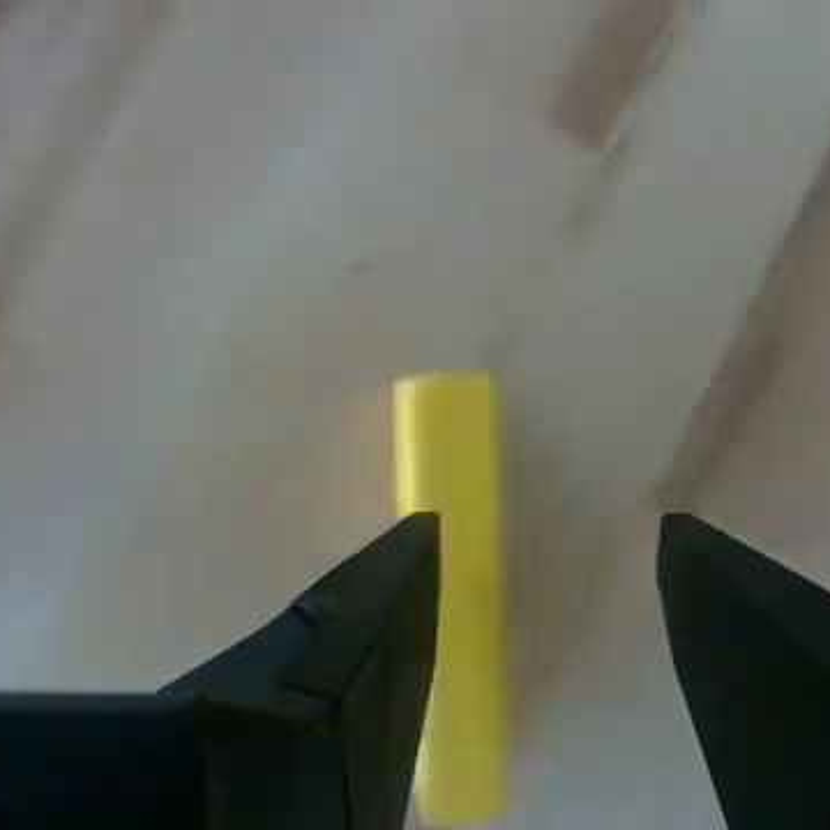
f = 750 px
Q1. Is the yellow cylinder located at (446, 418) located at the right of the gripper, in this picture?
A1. Nope

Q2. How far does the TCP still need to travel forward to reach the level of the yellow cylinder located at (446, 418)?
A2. Still 2.3 centimeters.

